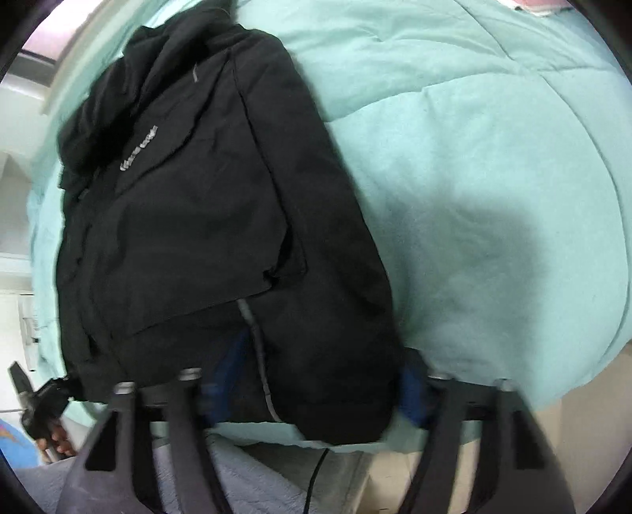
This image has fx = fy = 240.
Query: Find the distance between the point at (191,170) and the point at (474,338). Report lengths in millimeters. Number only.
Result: 187
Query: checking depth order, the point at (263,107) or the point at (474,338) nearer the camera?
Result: point at (474,338)
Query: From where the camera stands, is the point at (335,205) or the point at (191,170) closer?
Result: point at (335,205)
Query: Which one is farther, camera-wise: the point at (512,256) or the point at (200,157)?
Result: point at (200,157)
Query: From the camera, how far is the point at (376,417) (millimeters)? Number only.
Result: 97
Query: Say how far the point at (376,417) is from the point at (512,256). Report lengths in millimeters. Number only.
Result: 98
